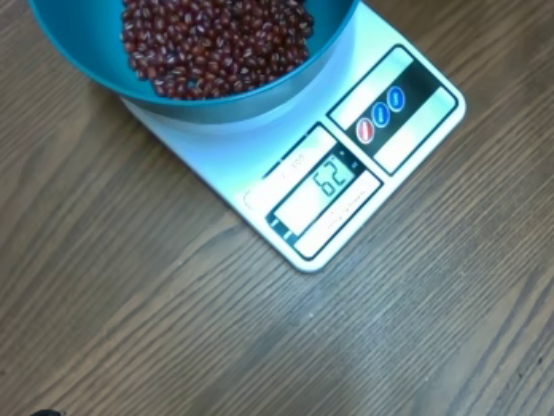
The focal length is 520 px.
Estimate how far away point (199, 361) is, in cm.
31.4
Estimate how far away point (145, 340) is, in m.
0.315
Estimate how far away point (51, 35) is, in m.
0.236
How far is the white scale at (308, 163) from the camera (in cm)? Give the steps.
True span ~ 15.0 cm
Edge pixels: (218, 192), (381, 19)
Span in the image = sqrt((381 - 218)**2 + (192 - 19)**2) = 238 px
Distance from the camera = focal length * true span / span in the image = 520 * 15.0 / 238 = 32.8 cm
